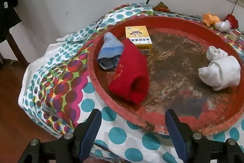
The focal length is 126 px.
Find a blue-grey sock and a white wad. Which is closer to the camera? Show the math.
Blue-grey sock: pixel (109, 52), depth ≈ 21.5 cm
White wad: pixel (222, 24), depth ≈ 32.9 cm
Depths: 21.5 < 32.9
Closer: blue-grey sock
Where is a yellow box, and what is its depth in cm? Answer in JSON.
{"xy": [138, 39], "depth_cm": 25.2}
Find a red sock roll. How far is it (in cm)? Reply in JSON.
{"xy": [129, 72], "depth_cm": 16.3}
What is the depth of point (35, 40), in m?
0.772
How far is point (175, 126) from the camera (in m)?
0.088
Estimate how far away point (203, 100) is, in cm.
18.2
